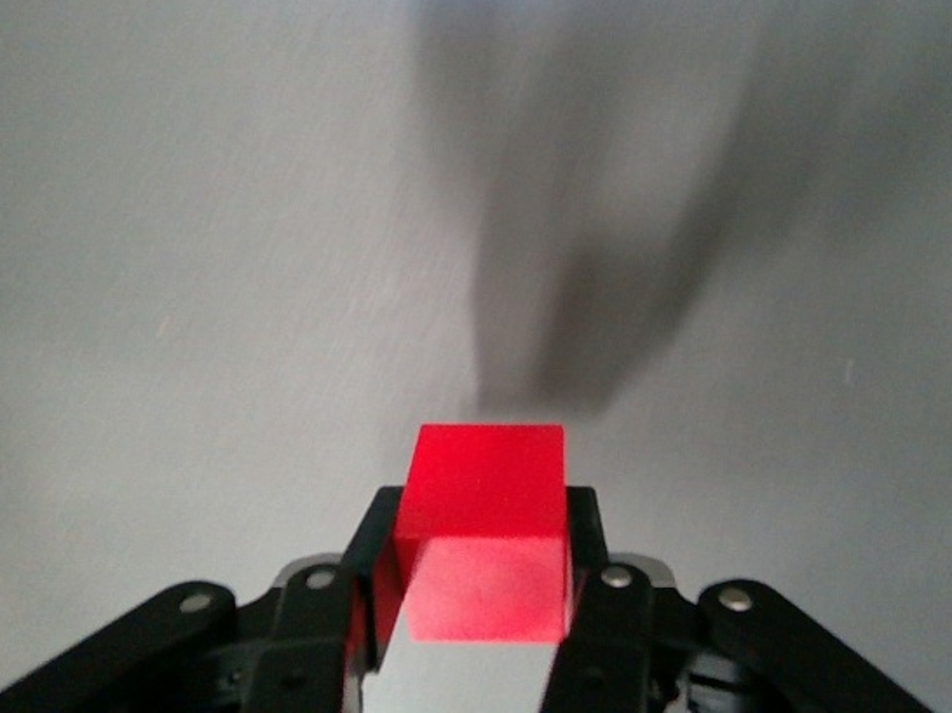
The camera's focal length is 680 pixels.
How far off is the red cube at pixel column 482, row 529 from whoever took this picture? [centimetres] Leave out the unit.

12.9

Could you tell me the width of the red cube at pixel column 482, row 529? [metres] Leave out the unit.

0.033

